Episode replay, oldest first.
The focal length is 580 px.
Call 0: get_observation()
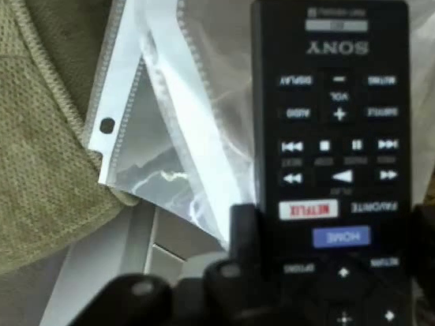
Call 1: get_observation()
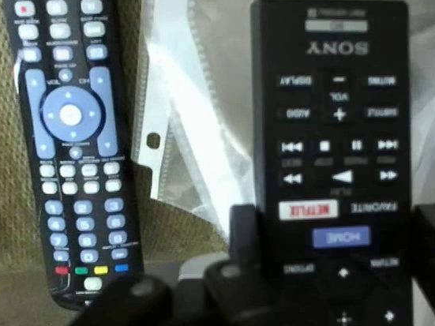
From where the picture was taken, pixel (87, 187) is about 26.8 centimeters away.
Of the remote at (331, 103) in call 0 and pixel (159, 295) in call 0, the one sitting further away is the remote at (331, 103) in call 0.
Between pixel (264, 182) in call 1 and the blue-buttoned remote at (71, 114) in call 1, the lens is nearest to pixel (264, 182) in call 1.
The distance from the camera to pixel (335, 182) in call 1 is 15.6 centimeters.
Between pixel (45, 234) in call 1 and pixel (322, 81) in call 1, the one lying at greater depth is pixel (45, 234) in call 1.
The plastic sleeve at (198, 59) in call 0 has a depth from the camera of 17.5 centimeters.
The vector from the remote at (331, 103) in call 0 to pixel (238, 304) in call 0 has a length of 6.8 centimeters.
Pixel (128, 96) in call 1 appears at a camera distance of 27.8 centimeters.
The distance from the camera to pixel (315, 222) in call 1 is 15.6 centimeters.
